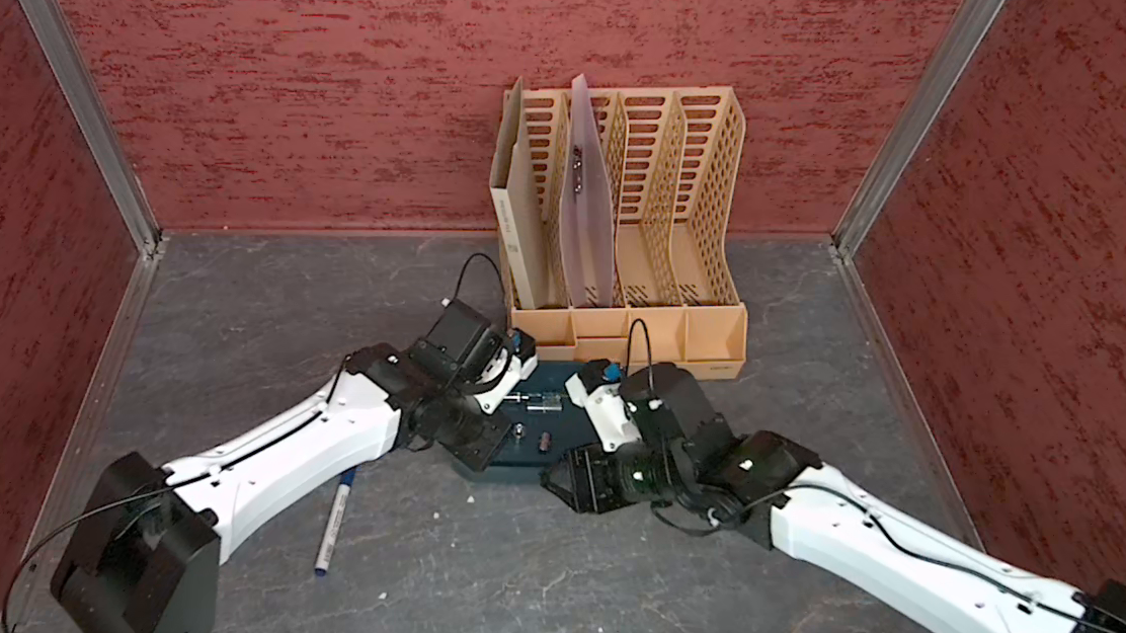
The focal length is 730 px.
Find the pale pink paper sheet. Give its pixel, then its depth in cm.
(585, 199), 117.1 cm
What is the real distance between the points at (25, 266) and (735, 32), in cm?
97.7
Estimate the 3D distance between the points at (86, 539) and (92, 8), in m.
0.769
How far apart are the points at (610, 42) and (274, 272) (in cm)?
61.7
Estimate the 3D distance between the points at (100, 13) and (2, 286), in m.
0.379
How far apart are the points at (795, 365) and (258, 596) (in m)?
0.802
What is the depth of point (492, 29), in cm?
97.5
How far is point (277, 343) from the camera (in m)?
1.110
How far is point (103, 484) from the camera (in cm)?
46.3
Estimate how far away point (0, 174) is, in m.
0.885
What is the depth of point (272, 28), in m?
0.976
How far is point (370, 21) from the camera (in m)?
0.967
